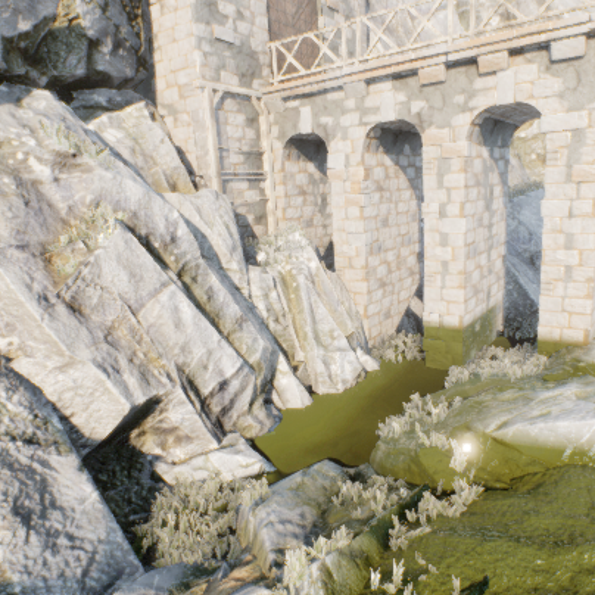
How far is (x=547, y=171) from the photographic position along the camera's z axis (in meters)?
10.4

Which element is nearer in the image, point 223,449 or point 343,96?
point 223,449

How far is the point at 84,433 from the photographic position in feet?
27.0

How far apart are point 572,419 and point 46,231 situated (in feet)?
31.3

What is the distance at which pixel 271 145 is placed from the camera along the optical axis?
15302mm

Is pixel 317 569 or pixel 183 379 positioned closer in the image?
pixel 317 569

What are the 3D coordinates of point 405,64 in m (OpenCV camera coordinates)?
(2.75, -5.86, 11.67)

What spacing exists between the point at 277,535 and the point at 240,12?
14.0m

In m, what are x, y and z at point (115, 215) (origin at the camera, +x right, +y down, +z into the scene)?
(-3.44, -1.56, 9.26)

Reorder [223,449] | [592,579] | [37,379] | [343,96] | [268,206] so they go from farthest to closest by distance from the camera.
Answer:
[268,206] > [343,96] > [223,449] > [37,379] > [592,579]

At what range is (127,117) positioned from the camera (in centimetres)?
1302

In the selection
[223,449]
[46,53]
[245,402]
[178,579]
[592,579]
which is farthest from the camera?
[46,53]

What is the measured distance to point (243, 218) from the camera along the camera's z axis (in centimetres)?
1491

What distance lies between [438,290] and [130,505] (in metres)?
8.87

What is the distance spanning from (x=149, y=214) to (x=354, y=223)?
6.10 metres

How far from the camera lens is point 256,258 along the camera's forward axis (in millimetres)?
14199

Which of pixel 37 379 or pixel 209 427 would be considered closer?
pixel 37 379

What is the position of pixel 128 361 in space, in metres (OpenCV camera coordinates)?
(-3.04, 1.17, 8.81)

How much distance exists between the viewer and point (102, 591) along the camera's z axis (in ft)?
21.9

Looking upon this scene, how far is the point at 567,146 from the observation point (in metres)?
10.0

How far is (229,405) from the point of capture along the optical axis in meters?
10.2

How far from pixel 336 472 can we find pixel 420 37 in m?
21.4

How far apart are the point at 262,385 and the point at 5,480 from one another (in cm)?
545
